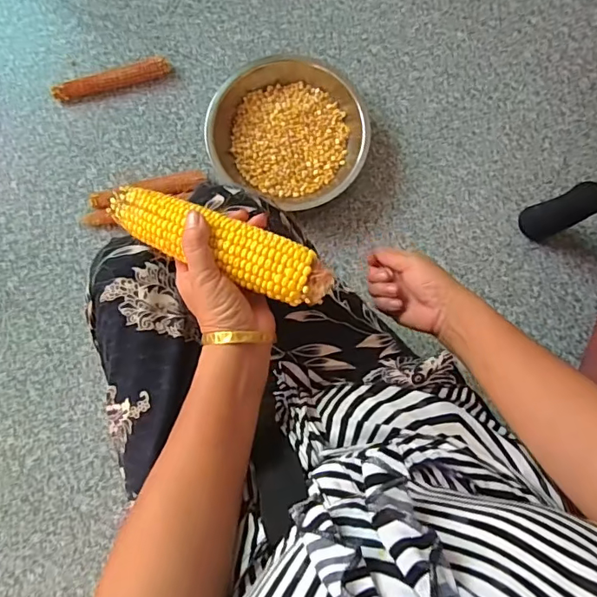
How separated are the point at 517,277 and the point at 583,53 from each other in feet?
1.576

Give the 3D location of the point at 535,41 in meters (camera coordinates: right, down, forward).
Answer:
(0.475, -0.515, 0.925)

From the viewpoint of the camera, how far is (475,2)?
924 mm

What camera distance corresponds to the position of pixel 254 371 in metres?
0.377

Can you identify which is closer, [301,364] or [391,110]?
[301,364]

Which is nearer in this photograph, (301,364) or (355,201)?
(301,364)

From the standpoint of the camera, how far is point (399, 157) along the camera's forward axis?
35.44 inches

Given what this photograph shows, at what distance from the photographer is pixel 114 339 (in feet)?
1.476

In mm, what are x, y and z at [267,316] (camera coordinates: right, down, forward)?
(-25, 13, 399)

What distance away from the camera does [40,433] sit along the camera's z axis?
0.859m

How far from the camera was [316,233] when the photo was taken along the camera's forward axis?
0.888m

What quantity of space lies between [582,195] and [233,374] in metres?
0.647

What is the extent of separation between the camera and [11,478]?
850 mm

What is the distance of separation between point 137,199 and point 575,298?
81.3 cm

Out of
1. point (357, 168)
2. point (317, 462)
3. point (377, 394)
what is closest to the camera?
point (317, 462)

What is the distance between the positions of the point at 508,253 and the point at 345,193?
0.318 m

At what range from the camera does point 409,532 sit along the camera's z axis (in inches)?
8.80

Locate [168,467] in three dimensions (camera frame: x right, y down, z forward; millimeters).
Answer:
(-84, 108, 332)

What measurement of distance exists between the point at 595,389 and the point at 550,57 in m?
0.821

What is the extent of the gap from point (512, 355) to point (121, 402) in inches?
13.48

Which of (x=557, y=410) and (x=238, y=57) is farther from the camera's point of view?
(x=238, y=57)

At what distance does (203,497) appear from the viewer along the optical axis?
0.327 metres

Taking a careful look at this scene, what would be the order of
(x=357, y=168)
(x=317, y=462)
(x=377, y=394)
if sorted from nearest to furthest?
(x=317, y=462)
(x=377, y=394)
(x=357, y=168)
